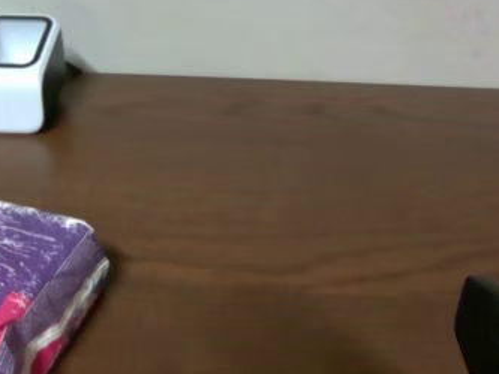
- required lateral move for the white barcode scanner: left
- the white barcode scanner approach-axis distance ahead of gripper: 0.378 metres
